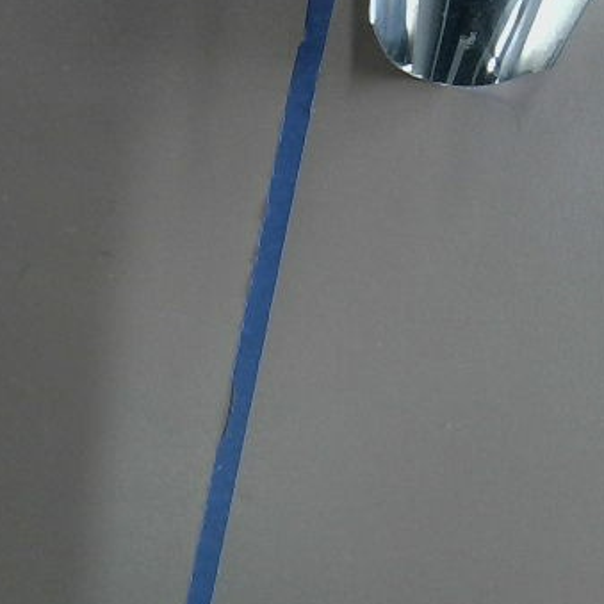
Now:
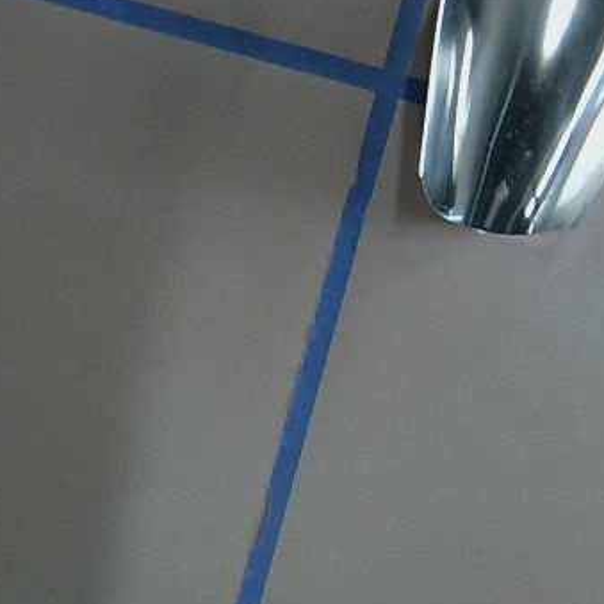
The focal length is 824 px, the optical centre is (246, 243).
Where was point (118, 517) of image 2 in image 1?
[78, 419]
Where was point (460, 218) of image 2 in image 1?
[421, 71]
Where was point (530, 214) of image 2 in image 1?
[496, 61]
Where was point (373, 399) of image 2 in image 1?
[338, 278]
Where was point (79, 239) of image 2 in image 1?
[6, 126]
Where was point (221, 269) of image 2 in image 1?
[164, 148]
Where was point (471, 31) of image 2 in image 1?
out of view
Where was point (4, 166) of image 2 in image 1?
out of view
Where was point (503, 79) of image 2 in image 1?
out of view
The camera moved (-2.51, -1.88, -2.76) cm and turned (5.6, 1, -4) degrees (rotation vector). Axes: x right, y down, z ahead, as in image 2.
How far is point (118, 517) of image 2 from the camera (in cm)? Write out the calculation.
Match in image 1: (78, 419)
Lens distortion: small
Corrected for the turn = (78, 419) rotated by (-5.6, -1, 4) degrees = (43, 493)
Parallax in x = 43 - 118 = -75 px
Pixels from centre = 43 - 246 = -203 px
Depth = (focal length × move right - pixels from centre × move ahead) / parallax = (824 × (-2.51) - (-203) × (-2.76)) / (-75) = (-2068.24 - 560.28) / (-75) = -2628.52 / (-75) = 35.0 cm
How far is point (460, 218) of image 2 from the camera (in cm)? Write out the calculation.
Match in image 1: (421, 71)
Lens distortion: small
Corrected for the turn = (421, 71) rotated by (-5.6, -1, 4) degrees = (412, 166)
Parallax in y = 166 - 218 = -52 px
Pixels from centre = 166 - 243 = -77 px
Depth = (focal length × move down - pixels from centre × move ahead) / parallax = (824 × (-1.88) - (-77) × (-2.76)) / (-52) = (-1549.12 - 212.52) / (-52) = -1761.64 / (-52) = 33.9 cm
